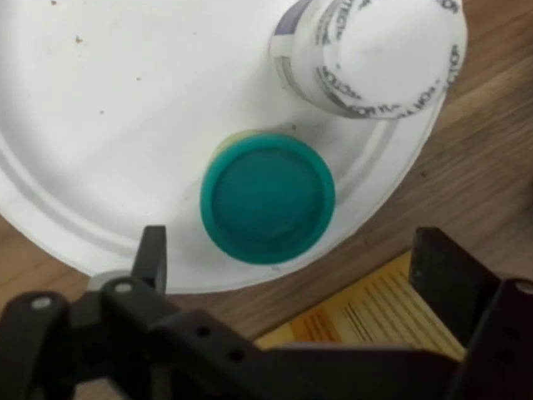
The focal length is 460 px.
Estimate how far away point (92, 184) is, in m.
0.22
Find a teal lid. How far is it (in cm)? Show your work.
Location: (267, 198)
Opposite edges: (199, 199), (335, 199)
Size in the image = 335 − 199 = 136 px
Real size ≈ 5.0 cm
Depth = focal length × real size / size in the image = 460 × 5.0 / 136 = 16.9 cm
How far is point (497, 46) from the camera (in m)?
0.21
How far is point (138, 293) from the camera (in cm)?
11.3
